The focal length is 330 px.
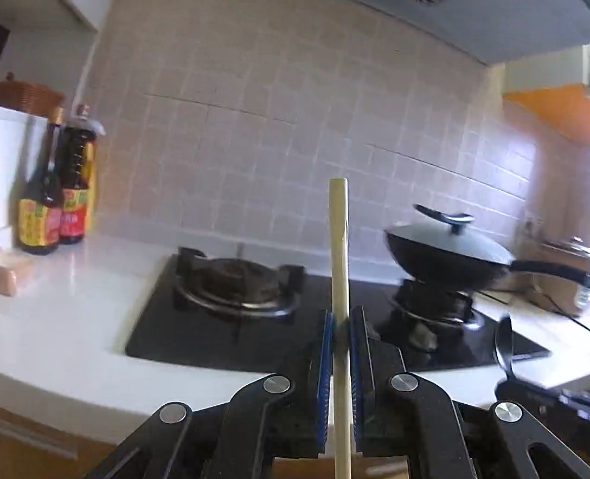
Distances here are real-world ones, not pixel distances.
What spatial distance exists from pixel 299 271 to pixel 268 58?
54.4cm

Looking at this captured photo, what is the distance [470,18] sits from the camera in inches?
26.66

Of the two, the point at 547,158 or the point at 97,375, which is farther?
the point at 547,158

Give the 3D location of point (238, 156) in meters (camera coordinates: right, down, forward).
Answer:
(-0.143, -0.204, 0.799)

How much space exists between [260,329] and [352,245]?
50.9cm

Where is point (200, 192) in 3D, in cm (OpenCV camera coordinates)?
(-23.5, -11.4, 79.9)

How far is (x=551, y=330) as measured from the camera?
0.651m

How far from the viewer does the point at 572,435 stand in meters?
0.101

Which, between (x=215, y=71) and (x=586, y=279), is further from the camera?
(x=215, y=71)

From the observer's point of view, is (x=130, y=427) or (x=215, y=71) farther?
(x=215, y=71)

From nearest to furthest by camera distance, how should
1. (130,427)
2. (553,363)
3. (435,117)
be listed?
1. (130,427)
2. (553,363)
3. (435,117)

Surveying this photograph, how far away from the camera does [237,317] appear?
0.480 meters

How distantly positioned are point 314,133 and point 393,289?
447 mm

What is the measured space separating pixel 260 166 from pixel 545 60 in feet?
3.075

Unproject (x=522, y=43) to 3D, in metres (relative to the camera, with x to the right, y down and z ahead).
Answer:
(0.624, -0.571, 0.660)

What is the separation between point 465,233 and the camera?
67.6 cm

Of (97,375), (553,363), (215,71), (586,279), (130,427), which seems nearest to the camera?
(130,427)

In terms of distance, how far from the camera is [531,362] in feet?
1.513

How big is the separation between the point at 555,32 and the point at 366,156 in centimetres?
64.7

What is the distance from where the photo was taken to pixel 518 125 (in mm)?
948

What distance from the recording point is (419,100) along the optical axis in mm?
860

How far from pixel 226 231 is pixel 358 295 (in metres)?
0.363

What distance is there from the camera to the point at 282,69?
30.35 inches
